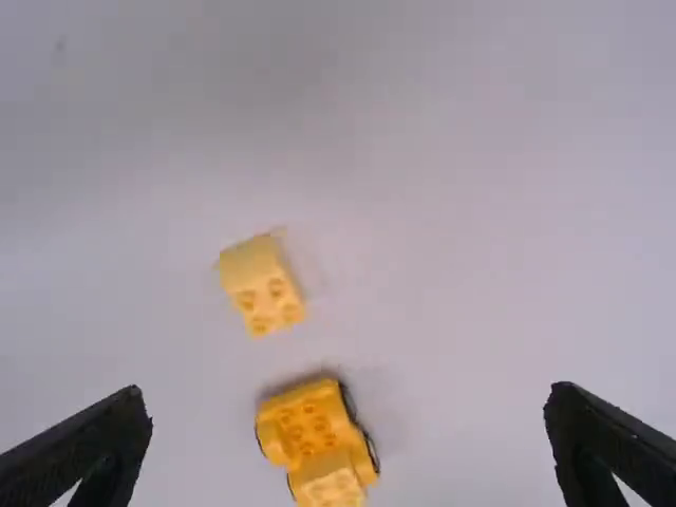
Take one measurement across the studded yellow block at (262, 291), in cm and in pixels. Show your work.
Physical span: about 5.1 cm
Edge pixels: (245, 240), (276, 331)
Span in the image = sqrt((276 - 245)^2 + (331 - 240)^2) = 96 px
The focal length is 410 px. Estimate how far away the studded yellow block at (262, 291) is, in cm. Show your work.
Depth = focal length * physical span / span in the image = 410 * 5.1 / 96 = 21.8 cm
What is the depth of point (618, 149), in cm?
23.1
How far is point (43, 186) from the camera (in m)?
0.196
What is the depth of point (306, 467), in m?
0.257
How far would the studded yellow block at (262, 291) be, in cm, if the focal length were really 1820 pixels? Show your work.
Depth = focal length * physical span / span in the image = 1820 * 5.1 / 96 = 96.7 cm
